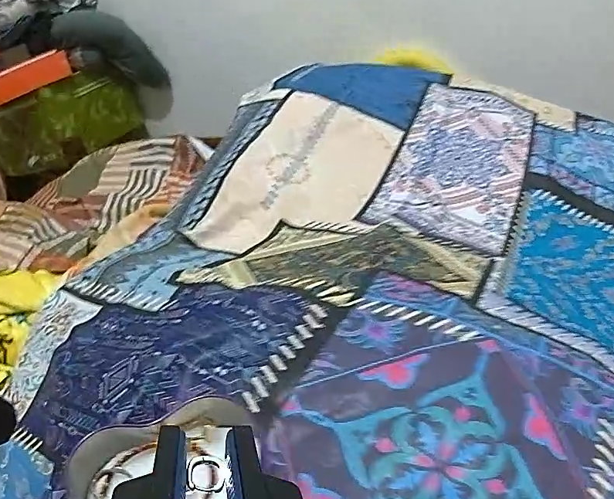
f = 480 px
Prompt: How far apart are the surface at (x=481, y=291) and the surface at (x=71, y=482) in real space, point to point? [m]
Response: Approx. 0.305 m.

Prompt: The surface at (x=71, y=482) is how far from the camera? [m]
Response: Approx. 0.193 m.

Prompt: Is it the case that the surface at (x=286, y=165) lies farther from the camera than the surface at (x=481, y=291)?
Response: Yes.

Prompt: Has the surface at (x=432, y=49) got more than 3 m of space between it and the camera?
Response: No.

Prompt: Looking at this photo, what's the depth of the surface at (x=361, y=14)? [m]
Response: Approx. 1.293 m.

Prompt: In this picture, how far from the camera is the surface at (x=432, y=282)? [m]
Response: Approx. 0.340 m.

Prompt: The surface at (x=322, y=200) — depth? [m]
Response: Approx. 0.561 m.

